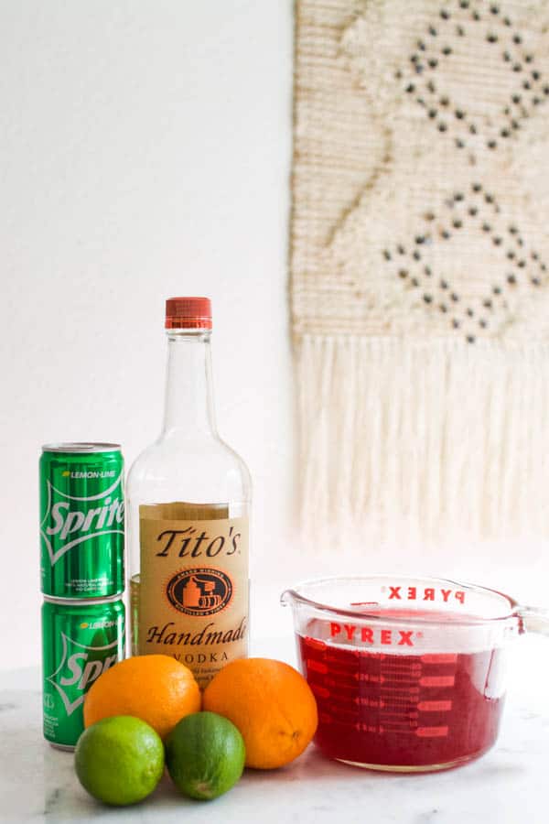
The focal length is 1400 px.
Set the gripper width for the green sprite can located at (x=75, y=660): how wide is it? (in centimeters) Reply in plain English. 4.7 cm wide.
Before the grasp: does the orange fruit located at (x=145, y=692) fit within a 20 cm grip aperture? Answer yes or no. yes
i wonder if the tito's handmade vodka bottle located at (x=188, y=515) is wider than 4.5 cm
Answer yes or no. yes
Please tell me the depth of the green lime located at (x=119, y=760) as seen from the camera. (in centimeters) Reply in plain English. 86.9 cm or so.
